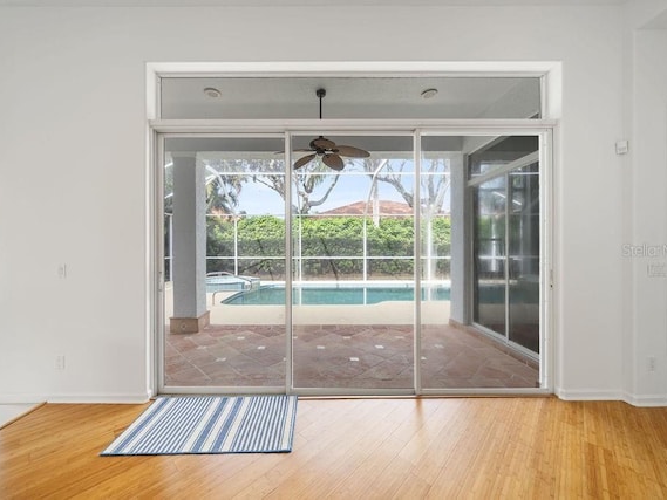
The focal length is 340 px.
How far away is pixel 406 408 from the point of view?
2.75m

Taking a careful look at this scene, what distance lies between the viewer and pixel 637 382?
288 cm

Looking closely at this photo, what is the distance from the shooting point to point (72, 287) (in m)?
2.72

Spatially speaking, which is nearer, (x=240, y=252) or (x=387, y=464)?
(x=387, y=464)

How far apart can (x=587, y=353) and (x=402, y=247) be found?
1738 millimetres

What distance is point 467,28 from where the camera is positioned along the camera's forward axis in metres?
2.91

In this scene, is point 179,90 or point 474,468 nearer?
point 474,468

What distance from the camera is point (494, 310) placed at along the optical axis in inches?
143

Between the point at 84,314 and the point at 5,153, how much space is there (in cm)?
147

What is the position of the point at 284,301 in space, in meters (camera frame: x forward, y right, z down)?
(3.05, -0.45, 0.46)

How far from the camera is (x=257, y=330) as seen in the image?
3189mm

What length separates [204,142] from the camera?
120 inches

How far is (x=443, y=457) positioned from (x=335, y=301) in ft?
5.11

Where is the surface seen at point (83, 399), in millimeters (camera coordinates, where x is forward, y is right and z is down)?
(2729, -2072, 1244)

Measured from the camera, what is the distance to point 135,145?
9.10 ft

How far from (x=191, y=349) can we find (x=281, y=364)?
2.82 ft

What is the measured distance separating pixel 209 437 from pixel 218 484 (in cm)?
47

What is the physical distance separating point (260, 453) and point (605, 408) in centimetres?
270

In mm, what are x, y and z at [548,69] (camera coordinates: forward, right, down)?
(3058, 1844, -1559)

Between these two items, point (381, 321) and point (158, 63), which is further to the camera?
point (381, 321)

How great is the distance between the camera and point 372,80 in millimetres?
3087
